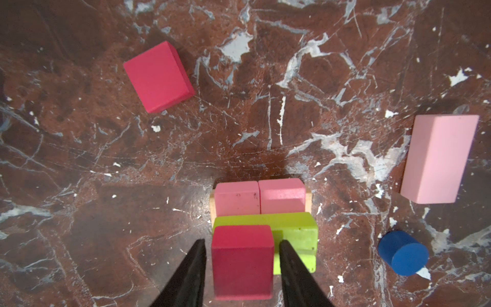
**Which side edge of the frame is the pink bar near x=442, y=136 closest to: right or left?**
right

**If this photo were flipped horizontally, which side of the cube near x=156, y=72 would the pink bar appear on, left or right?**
left

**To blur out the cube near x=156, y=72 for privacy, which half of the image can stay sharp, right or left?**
right

